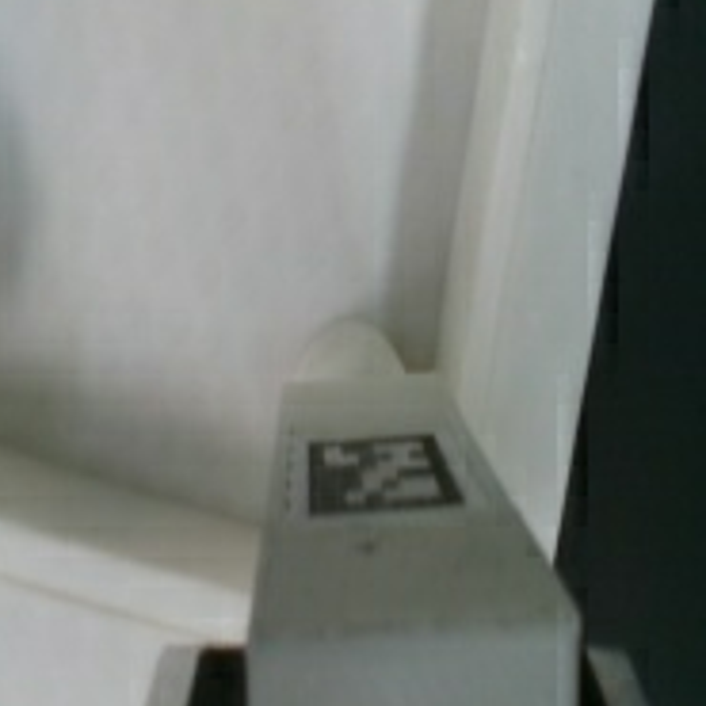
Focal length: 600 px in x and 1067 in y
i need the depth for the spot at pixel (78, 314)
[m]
It's about 0.144 m away.
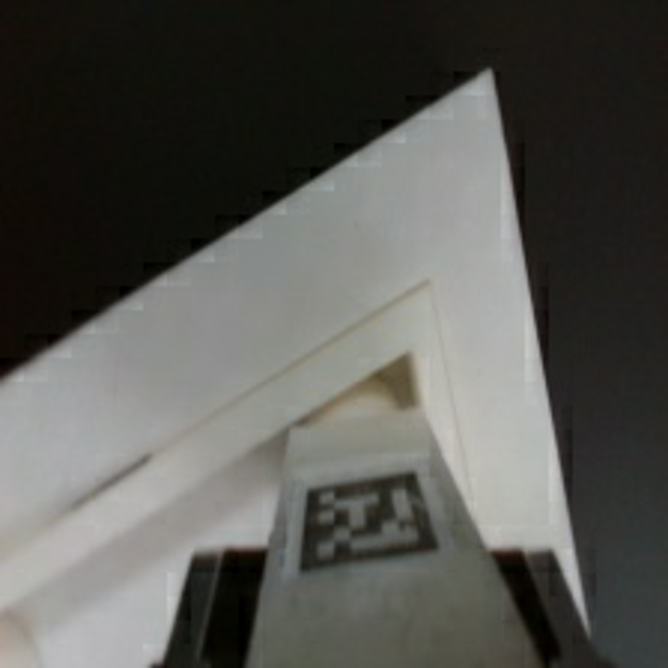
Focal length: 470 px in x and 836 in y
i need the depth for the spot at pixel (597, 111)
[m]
It's about 0.129 m away.
